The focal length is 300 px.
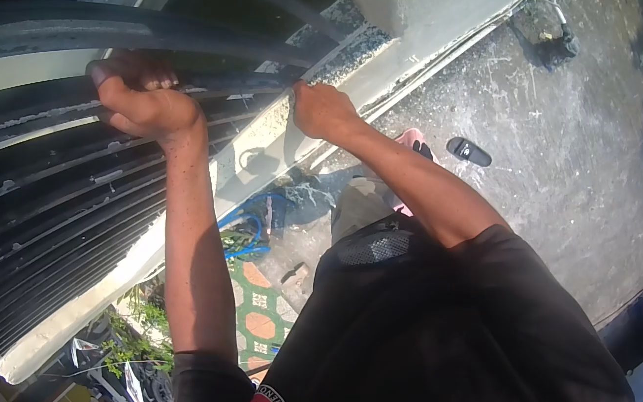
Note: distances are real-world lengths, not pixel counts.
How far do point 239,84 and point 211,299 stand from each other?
259mm

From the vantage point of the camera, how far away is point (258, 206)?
2.035 metres

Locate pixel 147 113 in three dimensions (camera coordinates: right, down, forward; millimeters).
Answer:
(-125, -64, 187)

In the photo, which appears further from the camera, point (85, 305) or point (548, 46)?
point (548, 46)

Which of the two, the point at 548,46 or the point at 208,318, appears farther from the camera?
the point at 548,46

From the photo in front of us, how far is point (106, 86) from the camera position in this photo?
15.7 centimetres

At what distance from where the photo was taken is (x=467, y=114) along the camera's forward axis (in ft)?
4.914

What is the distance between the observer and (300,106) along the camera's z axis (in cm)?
41.0

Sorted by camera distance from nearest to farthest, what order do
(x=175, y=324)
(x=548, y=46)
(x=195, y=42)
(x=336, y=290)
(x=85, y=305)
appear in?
(x=195, y=42) < (x=175, y=324) < (x=336, y=290) < (x=85, y=305) < (x=548, y=46)

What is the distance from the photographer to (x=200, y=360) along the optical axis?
27.8 cm

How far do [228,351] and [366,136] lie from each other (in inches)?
12.07

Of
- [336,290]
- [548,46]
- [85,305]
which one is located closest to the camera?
[336,290]

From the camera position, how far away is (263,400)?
234mm

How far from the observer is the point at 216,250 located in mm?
298

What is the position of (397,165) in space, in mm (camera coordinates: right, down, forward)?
(88, -42, 345)

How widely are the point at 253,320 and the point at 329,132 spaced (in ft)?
8.053

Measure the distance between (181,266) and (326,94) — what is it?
0.970 feet

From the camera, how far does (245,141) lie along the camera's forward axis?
22.64 inches

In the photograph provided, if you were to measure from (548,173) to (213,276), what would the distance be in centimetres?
193.5

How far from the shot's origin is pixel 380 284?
0.347 m

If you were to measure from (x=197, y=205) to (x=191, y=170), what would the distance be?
35mm

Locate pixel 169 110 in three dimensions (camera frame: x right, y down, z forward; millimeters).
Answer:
(-116, -70, 205)

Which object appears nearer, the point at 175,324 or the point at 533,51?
the point at 175,324
